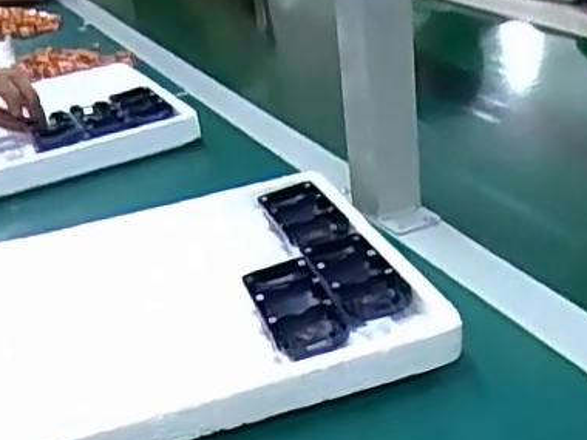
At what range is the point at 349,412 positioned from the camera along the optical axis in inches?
18.60

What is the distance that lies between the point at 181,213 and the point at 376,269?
198 mm

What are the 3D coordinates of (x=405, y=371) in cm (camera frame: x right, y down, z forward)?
(6.2, 8.4, 48.5)

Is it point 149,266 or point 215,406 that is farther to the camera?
point 149,266

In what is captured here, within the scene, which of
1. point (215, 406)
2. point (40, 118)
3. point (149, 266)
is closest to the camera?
point (215, 406)

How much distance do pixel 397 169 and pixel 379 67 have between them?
7.9cm

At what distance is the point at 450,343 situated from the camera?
48.8 centimetres

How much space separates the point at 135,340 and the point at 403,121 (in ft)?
0.943

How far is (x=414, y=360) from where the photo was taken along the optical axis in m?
0.484

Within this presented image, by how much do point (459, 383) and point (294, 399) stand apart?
3.69 inches

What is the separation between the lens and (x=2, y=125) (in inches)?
39.98

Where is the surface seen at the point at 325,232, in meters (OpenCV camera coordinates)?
(0.023, 0.010, 0.637)

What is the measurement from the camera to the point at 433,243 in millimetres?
653

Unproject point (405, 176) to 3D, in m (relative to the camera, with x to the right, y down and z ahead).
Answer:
(0.088, -0.033, 0.700)

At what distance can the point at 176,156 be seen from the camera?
93.4 cm

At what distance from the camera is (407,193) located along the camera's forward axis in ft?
2.286

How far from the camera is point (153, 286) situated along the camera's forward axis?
728mm

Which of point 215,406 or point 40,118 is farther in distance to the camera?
point 40,118

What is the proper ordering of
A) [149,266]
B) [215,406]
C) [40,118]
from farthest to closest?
[40,118] > [149,266] > [215,406]

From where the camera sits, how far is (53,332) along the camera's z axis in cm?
71.2

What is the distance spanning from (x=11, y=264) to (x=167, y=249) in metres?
0.120

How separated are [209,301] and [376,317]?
9.90 inches
